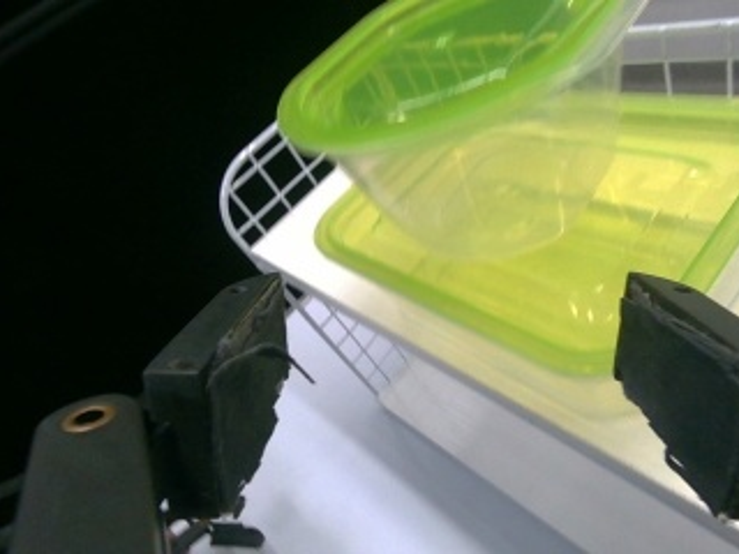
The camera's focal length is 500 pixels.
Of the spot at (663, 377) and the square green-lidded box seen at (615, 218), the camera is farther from the square green-lidded box seen at (615, 218).
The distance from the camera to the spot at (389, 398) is 44.1 cm.
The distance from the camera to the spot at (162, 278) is 120.9 cm.
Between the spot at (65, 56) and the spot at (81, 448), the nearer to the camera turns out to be the spot at (81, 448).
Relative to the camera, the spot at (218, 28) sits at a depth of 110.2 cm.
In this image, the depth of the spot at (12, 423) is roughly 112.6 cm.
